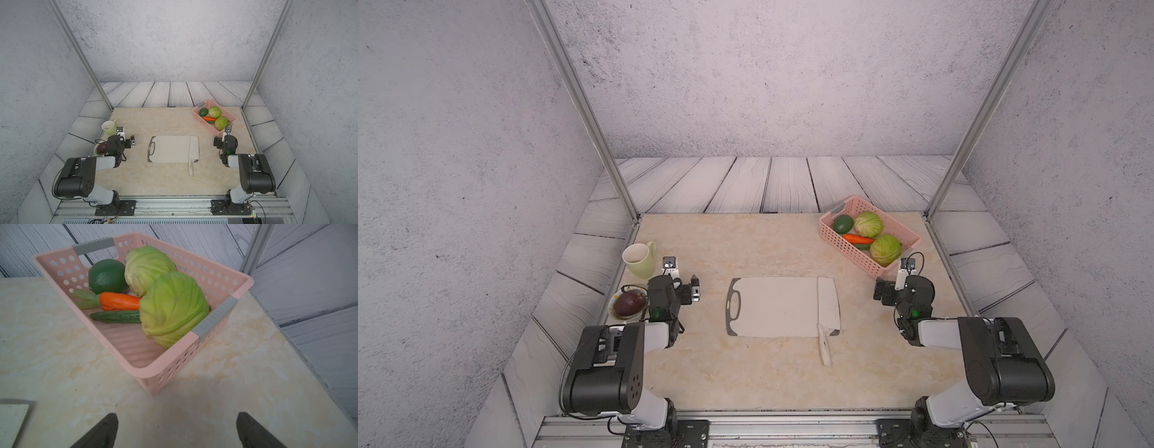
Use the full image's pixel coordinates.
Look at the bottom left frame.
Q1. I want to touch the pink basket @ (147, 373). How should I move, in my own frame?
A) 0.022 metres to the left, 0.027 metres down, 0.008 metres forward
B) 0.022 metres to the right, 0.027 metres down, 0.008 metres forward
C) 0.022 metres to the right, 0.027 metres up, 0.008 metres forward
D) 0.022 metres to the left, 0.027 metres up, 0.008 metres forward
A1. D

